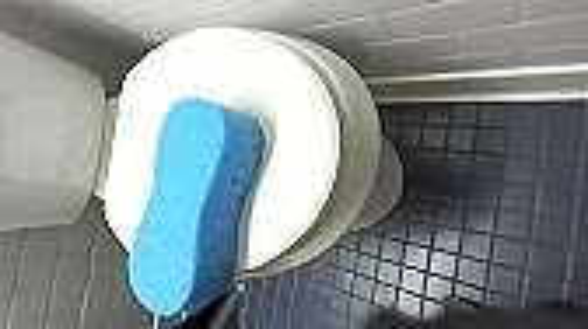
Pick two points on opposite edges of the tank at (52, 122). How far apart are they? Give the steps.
Real span ≈ 33.0 cm
Edges: (52, 57), (52, 225)
Apparent span = 225 − 57 = 168 px
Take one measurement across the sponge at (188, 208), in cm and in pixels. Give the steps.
Real span ≈ 9.9 cm
Edges: (151, 199), (236, 220)
Apparent span = √((236 − 151)² + (220 − 199)²) = 88 px
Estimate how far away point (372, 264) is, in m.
0.698
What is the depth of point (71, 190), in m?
0.601
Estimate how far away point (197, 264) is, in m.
0.302
